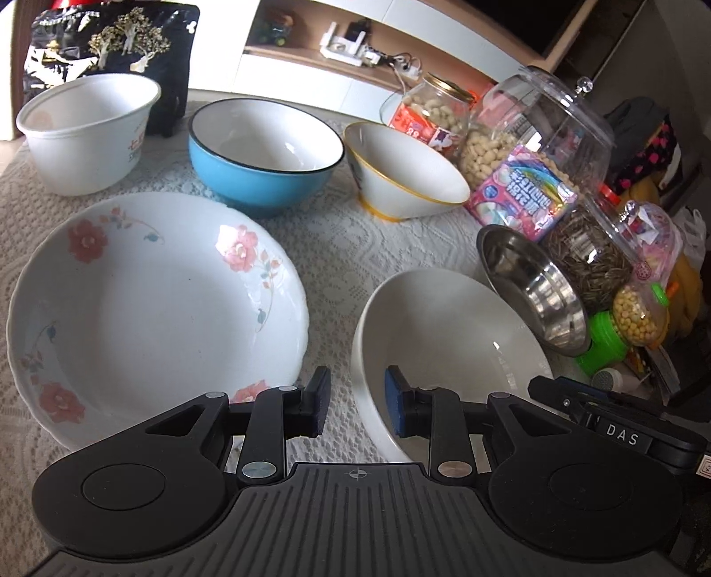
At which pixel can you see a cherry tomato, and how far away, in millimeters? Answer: Can't see any cherry tomato
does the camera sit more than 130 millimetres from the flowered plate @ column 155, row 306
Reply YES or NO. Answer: YES
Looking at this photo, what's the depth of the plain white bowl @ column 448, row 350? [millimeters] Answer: 235
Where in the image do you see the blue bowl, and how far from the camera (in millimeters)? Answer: column 262, row 156, 309 millimetres
